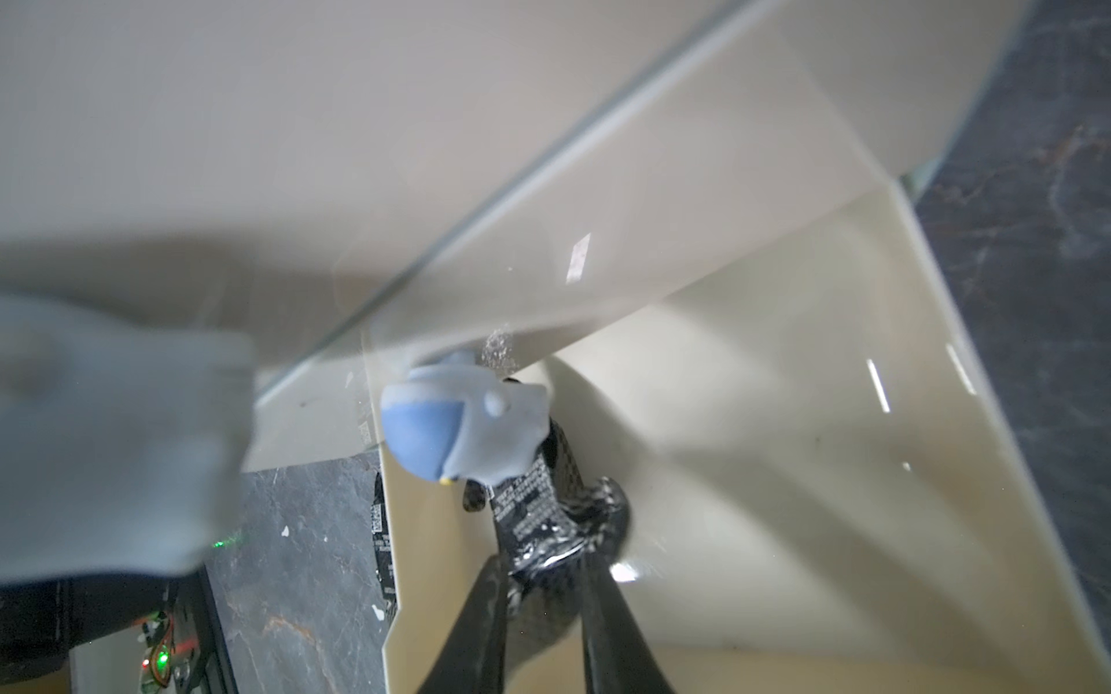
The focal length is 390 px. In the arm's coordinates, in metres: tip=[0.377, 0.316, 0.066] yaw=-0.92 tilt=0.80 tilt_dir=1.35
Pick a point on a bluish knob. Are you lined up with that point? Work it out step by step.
Bluish knob: pixel (451, 426)
Spot straight below the gripper: (621, 517)
Error right in the image ≈ 0.004 m
Error up in the image ≈ 0.033 m
Image right, in the arm's axes = (cos(yaw), sin(yaw)) = (cos(-0.92), sin(-0.92)) = (0.606, -0.796)
Image up, in the arm's axes = (-sin(yaw), cos(yaw)) = (0.796, 0.606)
Move = error right * image right + error up * image up = 0.004 * (0.606, -0.796) + 0.033 * (0.796, 0.606) = (0.029, 0.017) m
Goal = tip + move = (0.377, 0.316) + (0.029, 0.017) = (0.406, 0.333) m
Distance to move = sqrt(0.029^2 + 0.017^2) = 0.034 m
Lined up (within 0.02 m)? 0.034 >= 0.02, so no
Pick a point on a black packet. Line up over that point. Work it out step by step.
Black packet: pixel (534, 512)
Spot straight below the gripper: (621, 517)
Error right in the image ≈ -0.028 m
Error up in the image ≈ 0.000 m
Image right, in the arm's axes = (cos(yaw), sin(yaw)) = (cos(-0.92), sin(-0.92)) = (0.606, -0.796)
Image up, in the arm's axes = (-sin(yaw), cos(yaw)) = (0.796, 0.606)
Move = error right * image right + error up * image up = -0.028 * (0.606, -0.796) + 0.000 * (0.796, 0.606) = (-0.017, 0.022) m
Goal = tip + move = (0.377, 0.316) + (-0.017, 0.022) = (0.360, 0.338) m
Distance to move = sqrt((-0.017)^2 + 0.022^2) = 0.028 m
Lined up to begin with (within 0.02 m)? 0.028 >= 0.02, so no
